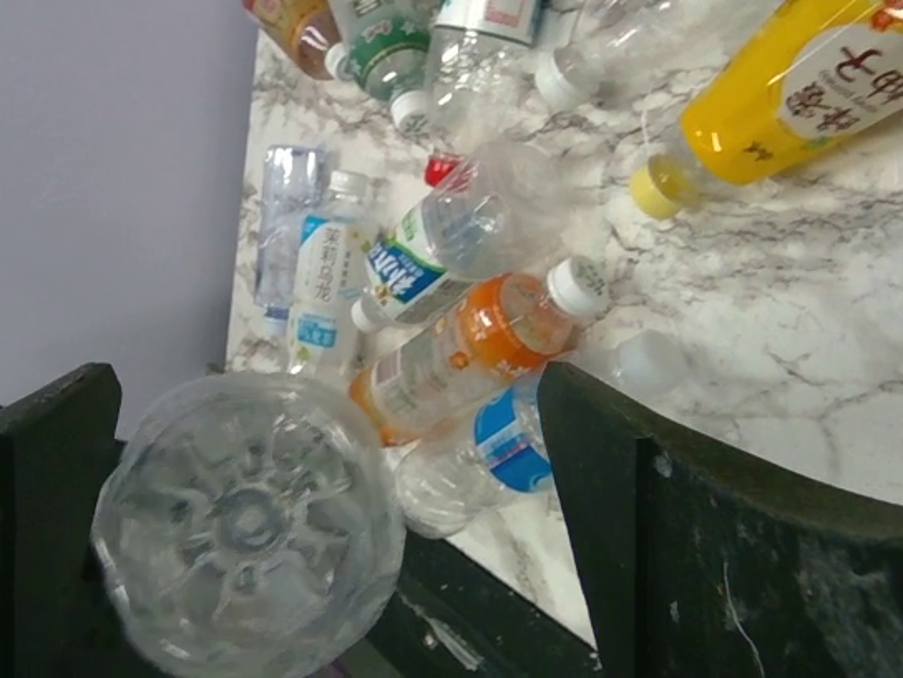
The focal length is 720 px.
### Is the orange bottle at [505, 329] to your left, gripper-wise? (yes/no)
no

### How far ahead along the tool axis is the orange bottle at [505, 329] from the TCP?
About 6.3 inches.

